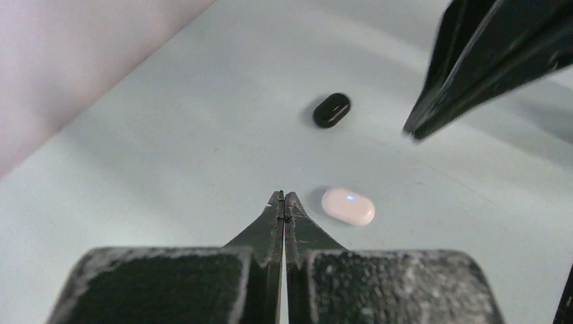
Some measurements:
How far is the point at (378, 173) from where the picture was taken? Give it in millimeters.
roughly 401 mm
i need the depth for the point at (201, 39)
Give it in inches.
roughly 22 in
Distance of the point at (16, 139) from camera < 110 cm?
yes
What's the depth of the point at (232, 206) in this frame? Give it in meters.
roughly 0.40 m
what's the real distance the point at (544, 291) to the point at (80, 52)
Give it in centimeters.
roughly 71 cm
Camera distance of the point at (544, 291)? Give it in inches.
roughly 13 in
